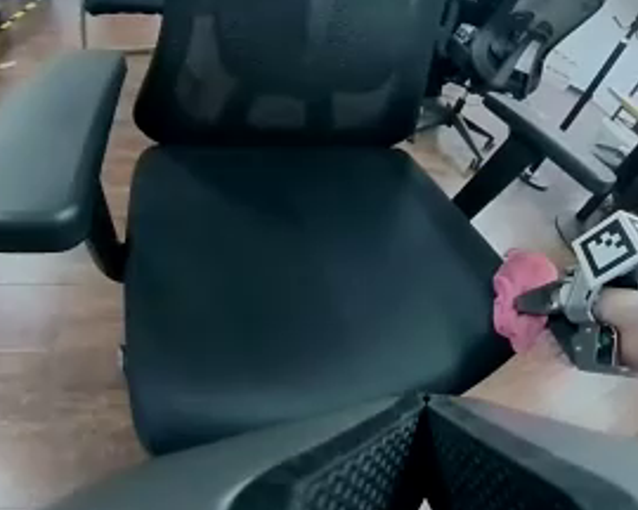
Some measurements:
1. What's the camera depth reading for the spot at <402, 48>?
51.9 cm
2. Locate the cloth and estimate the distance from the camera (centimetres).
<523, 272>, 42.5 cm
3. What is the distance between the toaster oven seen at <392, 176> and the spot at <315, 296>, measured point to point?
Not in frame
